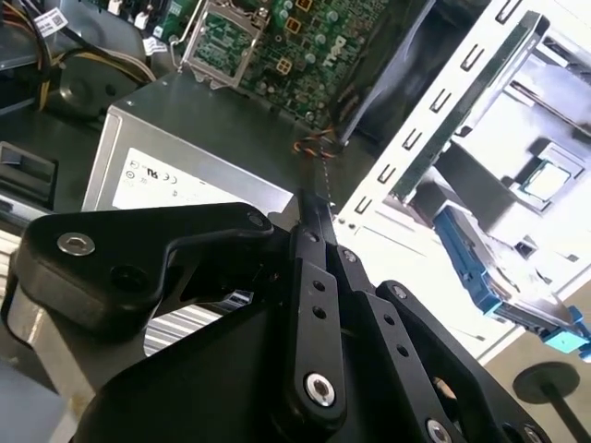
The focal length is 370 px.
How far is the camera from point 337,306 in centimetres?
8.7

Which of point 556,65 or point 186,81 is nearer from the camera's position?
point 186,81

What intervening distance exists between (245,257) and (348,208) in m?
0.112

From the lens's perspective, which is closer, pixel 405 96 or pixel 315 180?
pixel 405 96

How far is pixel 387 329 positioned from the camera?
0.086 meters

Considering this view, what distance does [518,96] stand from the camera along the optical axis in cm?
31.4

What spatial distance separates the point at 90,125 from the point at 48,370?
34.4cm

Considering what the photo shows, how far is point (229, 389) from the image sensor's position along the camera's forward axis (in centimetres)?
6.3

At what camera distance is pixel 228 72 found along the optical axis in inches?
12.43

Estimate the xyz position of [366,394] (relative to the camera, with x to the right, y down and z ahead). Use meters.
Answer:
(0.015, 0.036, 0.075)

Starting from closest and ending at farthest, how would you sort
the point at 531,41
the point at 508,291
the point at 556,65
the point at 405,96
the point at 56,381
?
the point at 56,381 → the point at 405,96 → the point at 531,41 → the point at 508,291 → the point at 556,65

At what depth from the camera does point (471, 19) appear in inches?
6.70

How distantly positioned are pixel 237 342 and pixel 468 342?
539mm

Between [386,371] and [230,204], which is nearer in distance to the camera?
[386,371]

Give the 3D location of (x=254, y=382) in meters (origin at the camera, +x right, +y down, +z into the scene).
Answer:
(-0.007, 0.030, 0.066)

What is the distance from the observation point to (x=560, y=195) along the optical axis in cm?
38.1

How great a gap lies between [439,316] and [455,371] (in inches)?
17.26

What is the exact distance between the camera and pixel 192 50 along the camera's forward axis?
0.946 feet

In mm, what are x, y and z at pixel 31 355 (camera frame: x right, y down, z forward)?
(-54, 28, 74)

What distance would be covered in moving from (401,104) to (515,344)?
1.929m

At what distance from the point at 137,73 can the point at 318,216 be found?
266 mm

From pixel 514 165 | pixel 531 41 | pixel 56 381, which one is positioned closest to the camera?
pixel 56 381

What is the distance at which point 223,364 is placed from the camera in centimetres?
6.7
